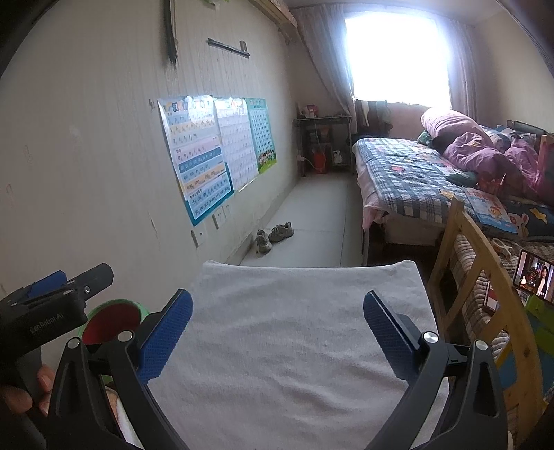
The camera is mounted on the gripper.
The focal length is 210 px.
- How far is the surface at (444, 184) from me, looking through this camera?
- The depth of the surface at (444, 184) is 0.709 m.
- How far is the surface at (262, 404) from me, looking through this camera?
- The depth of the surface at (262, 404) is 0.233 m.
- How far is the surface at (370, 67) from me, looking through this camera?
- The depth of the surface at (370, 67) is 1.951 m.
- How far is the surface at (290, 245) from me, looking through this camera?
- The depth of the surface at (290, 245) is 1.359 m.
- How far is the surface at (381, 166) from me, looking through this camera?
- The depth of the surface at (381, 166) is 0.936 m.
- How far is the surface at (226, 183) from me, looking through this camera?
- The depth of the surface at (226, 183) is 1.147 m.
